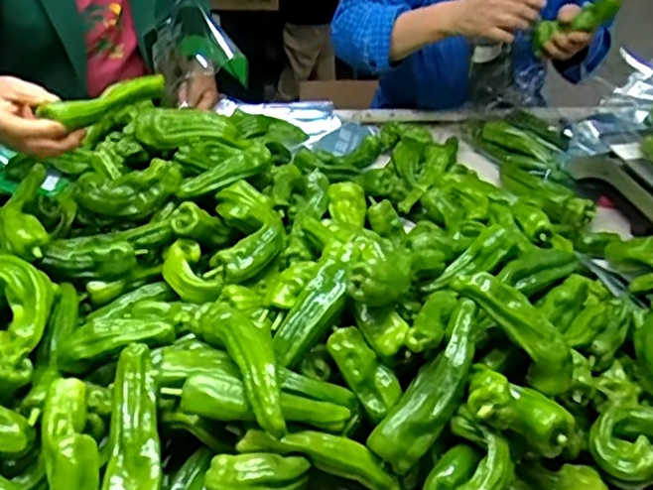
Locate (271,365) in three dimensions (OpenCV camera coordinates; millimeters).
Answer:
(-44, 97, 504)

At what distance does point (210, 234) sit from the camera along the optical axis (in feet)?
2.497

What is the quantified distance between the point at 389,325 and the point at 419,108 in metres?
0.755

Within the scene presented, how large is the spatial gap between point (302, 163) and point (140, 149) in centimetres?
25.5

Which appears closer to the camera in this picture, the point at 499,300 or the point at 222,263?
the point at 499,300

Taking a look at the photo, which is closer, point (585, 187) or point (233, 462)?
point (233, 462)

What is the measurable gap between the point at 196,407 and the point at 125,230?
1.196 ft

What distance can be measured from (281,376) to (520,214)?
40.5 centimetres

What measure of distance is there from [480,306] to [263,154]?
0.382 meters

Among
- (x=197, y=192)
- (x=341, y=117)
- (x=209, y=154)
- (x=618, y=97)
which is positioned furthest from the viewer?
(x=341, y=117)

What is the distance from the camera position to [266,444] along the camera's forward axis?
1.628 ft

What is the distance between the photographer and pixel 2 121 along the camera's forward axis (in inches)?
24.90

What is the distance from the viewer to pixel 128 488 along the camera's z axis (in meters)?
0.499

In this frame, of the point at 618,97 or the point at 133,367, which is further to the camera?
the point at 618,97

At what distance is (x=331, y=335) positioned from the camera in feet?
1.893

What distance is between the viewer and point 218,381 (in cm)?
50.3

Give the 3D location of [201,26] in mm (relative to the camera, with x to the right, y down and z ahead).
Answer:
(-215, -378, 1079)

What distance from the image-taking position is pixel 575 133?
44.07 inches

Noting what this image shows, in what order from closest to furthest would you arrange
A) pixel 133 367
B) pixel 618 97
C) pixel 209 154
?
1. pixel 133 367
2. pixel 209 154
3. pixel 618 97

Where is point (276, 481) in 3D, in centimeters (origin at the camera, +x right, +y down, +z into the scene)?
(-3.8, 18.0, 47.7)

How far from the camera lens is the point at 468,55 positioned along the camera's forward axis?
3.722ft

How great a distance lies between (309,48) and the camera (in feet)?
9.080

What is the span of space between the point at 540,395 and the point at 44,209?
1.936 ft
